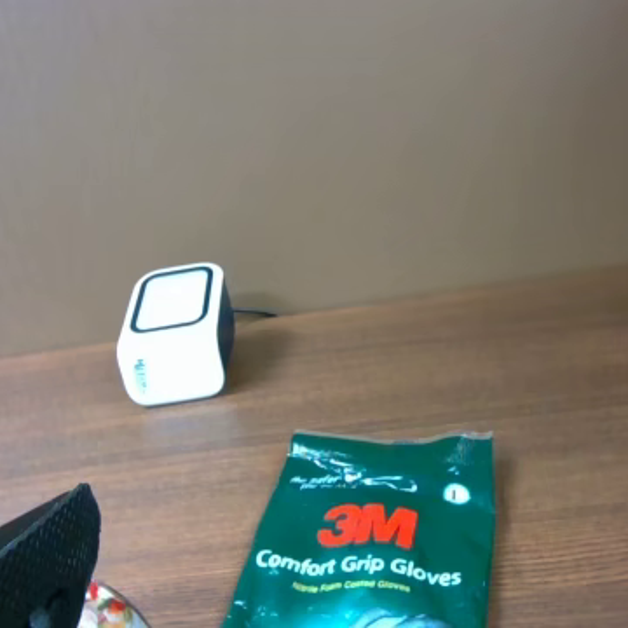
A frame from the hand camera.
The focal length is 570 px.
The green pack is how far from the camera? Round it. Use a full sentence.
The green pack has a depth from the camera of 29 cm.
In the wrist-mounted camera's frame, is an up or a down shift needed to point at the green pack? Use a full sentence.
In image space, the end effector points at the green pack after moving down.
